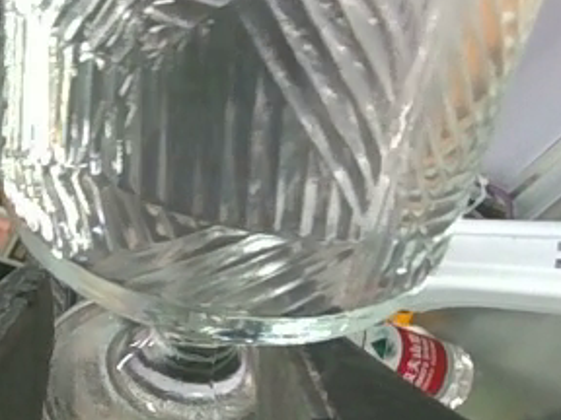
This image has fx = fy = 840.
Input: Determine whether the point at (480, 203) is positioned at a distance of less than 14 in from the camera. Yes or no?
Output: No
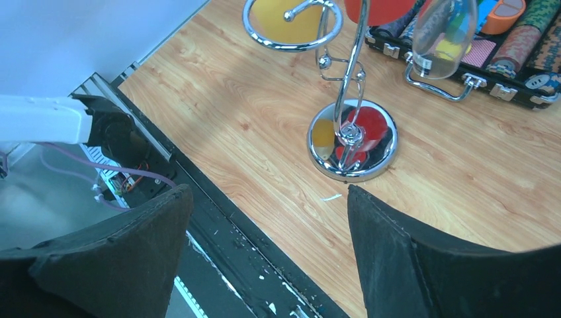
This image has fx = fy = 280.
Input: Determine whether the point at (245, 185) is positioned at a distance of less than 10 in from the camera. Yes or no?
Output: No
